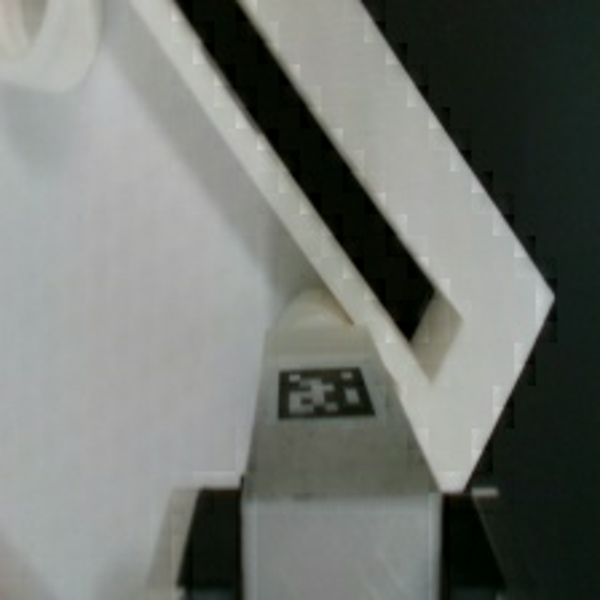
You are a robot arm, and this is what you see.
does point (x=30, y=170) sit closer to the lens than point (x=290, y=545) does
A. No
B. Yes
A

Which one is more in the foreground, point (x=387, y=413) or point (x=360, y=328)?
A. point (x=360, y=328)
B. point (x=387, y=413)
B

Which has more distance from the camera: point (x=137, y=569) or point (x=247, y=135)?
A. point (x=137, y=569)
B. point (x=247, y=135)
A

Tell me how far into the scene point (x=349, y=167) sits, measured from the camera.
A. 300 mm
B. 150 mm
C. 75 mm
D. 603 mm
B

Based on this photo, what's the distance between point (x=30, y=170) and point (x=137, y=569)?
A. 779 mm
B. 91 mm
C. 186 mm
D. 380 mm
B

